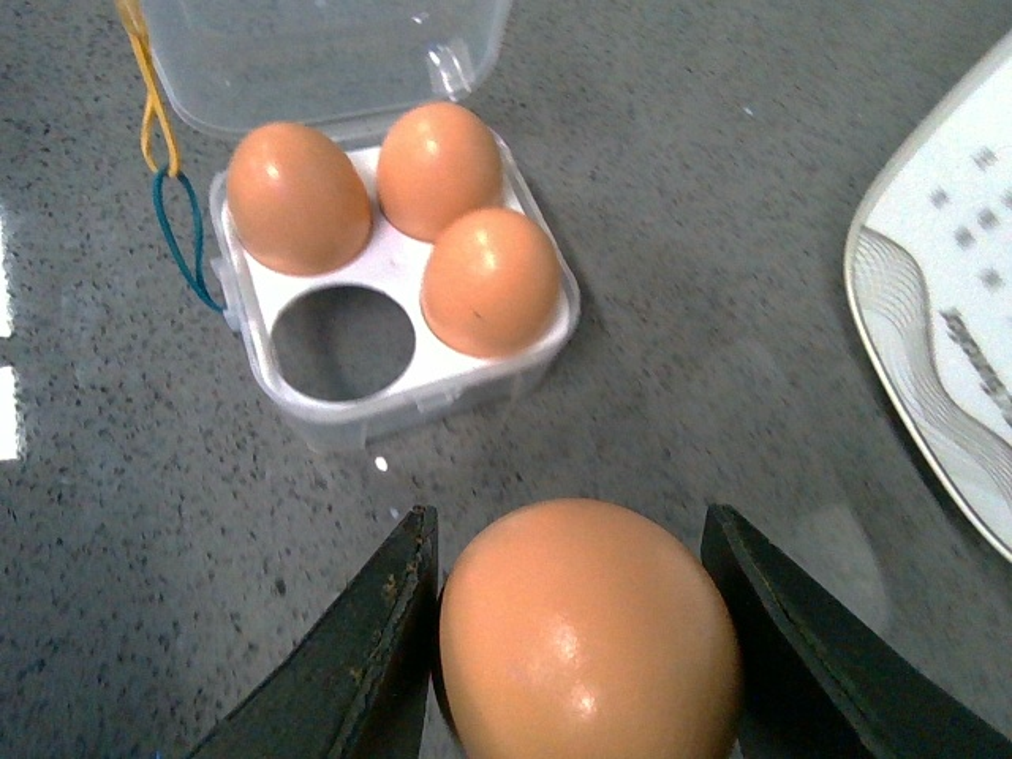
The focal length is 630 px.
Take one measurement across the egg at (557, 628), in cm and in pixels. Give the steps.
Physical size ≈ 3.8 cm
Endpoints: (440, 628), (734, 628)
Size in the image = 734 − 440 = 294 px
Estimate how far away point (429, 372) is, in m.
0.18
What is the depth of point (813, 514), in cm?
21.7
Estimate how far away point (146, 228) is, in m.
0.23
